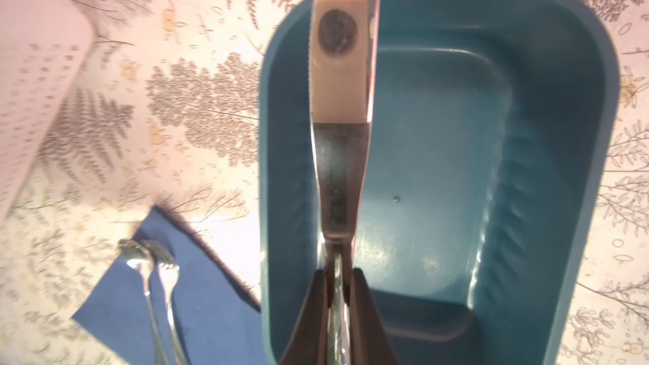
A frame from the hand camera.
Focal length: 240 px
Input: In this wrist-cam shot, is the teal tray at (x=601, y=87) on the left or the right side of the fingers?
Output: Right, I think.
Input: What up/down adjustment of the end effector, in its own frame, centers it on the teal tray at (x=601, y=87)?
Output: It's 6.3 cm up.
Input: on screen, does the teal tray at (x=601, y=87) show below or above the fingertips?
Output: The teal tray at (x=601, y=87) appears above the fingertips in the photo.
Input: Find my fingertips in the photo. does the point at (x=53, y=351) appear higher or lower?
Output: The point at (x=53, y=351) is lower in the photo.
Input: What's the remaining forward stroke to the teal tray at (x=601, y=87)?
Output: The teal tray at (x=601, y=87): 3.8 cm.
